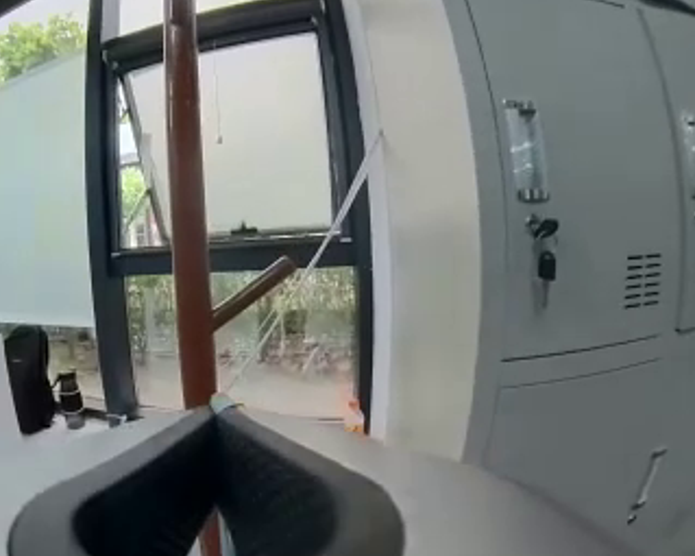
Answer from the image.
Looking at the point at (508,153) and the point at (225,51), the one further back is the point at (225,51).
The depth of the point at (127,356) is 44.9in.
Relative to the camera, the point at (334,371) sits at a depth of 52.2in.
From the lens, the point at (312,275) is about 49.2in away.
